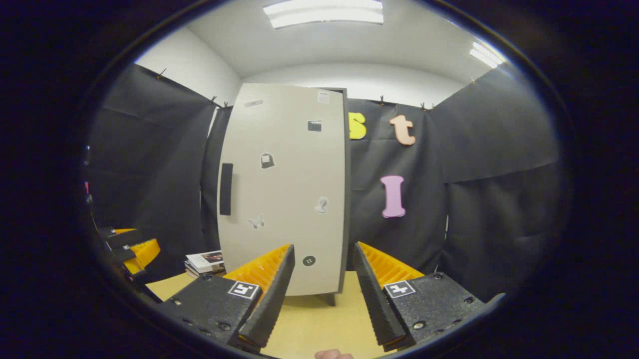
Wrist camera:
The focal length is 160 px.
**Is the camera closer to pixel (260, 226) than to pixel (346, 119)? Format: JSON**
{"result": true}

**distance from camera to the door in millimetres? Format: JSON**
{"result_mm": 403}

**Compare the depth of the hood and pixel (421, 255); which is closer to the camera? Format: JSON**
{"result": null}

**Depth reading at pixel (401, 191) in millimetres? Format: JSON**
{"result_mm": 938}

